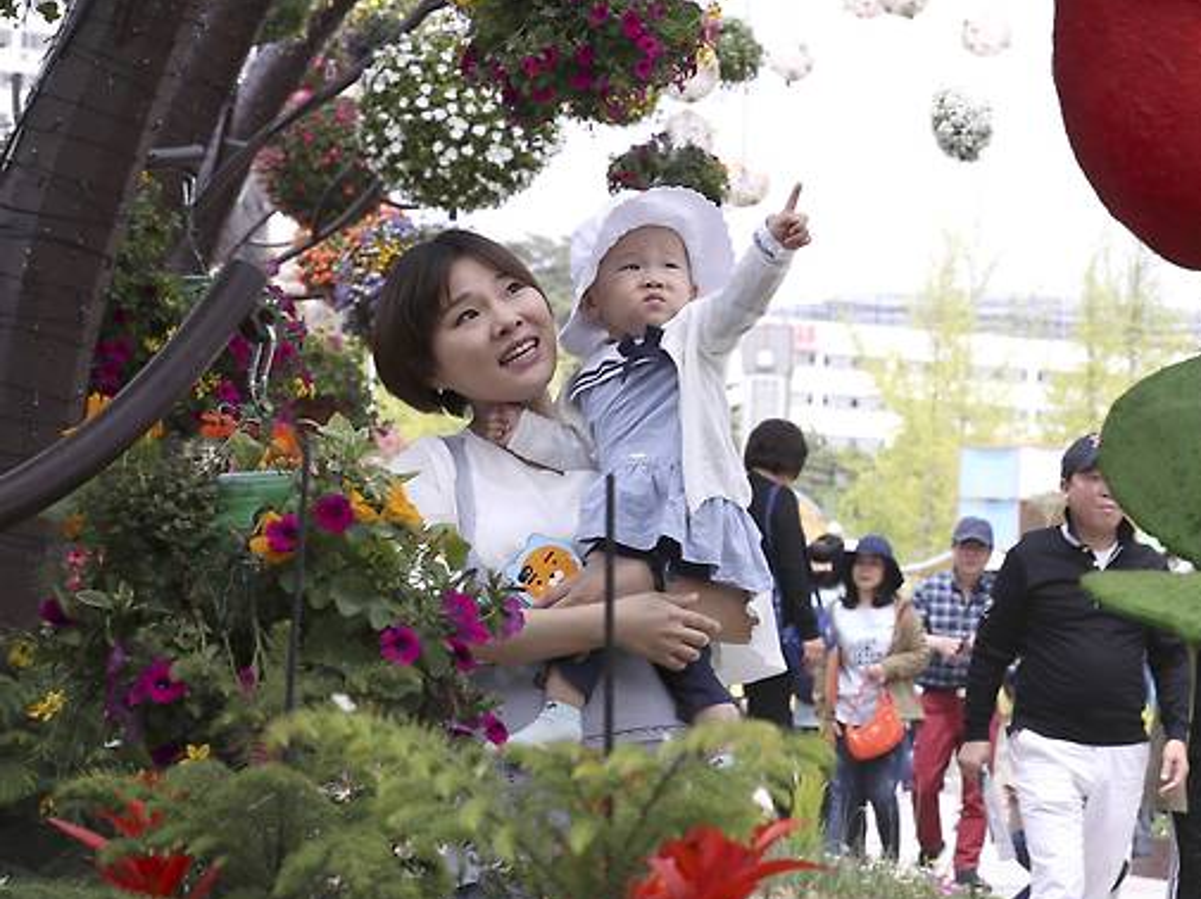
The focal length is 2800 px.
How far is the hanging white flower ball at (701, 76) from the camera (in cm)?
1478.5
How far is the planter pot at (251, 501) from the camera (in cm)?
397.3
